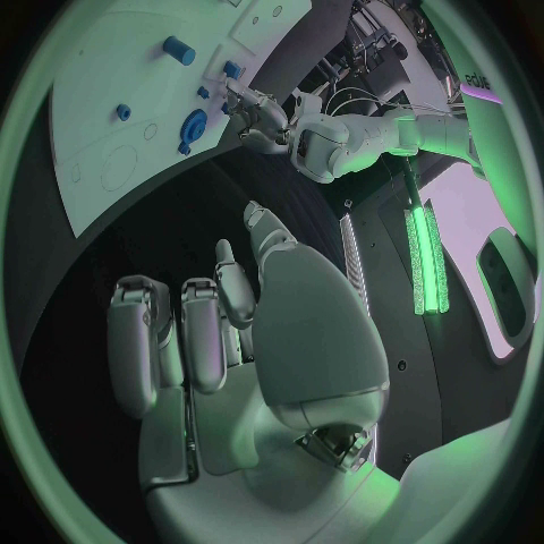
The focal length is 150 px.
<question>What's the depth of point (392,295) in this frame? Answer in m. Format: JSON</question>
<answer>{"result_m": 1.32}</answer>
<question>Quick one: point (393,207) nearer the lens than point (179,138)? Format: JSON</question>
<answer>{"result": false}</answer>
<question>Is the distance from the camera to point (228,144) smaller than the distance from the camera to point (192,158)? Format: JSON</question>
<answer>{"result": false}</answer>
<question>What's the camera's distance to point (347,220)? Answer in m. Format: JSON</question>
<answer>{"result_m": 2.64}</answer>
<question>what is distance of point (381,204) to the camera
Answer in m. Format: JSON</question>
<answer>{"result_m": 2.05}</answer>
<question>So how far is point (228,144) from point (192,158)? Answer in m. Format: JSON</question>
<answer>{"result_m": 0.19}</answer>
<question>Point (381,204) is how far from point (347,220)? Answer in m. Format: JSON</question>
<answer>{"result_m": 0.71}</answer>
